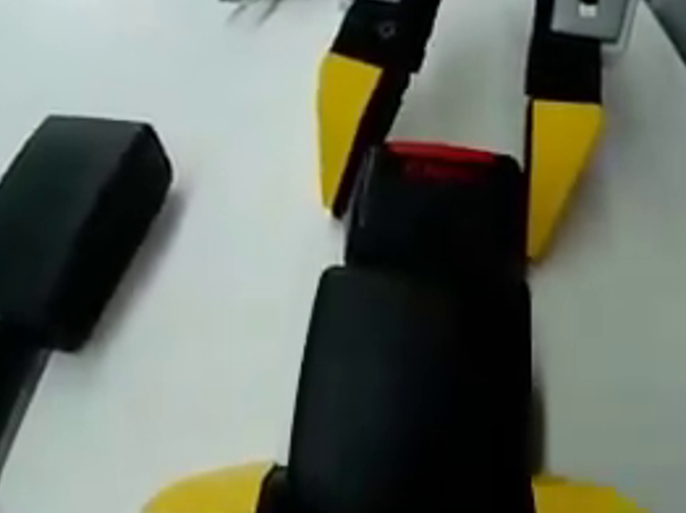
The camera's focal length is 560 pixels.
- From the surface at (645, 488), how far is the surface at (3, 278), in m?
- 0.182 meters
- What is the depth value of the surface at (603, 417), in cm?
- 13.3 centimeters
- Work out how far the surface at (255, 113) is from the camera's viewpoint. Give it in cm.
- 21.0 centimeters
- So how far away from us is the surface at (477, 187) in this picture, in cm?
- 14.8 centimeters
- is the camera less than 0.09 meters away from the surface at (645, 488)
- no
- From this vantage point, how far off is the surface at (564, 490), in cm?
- 9.4 centimeters
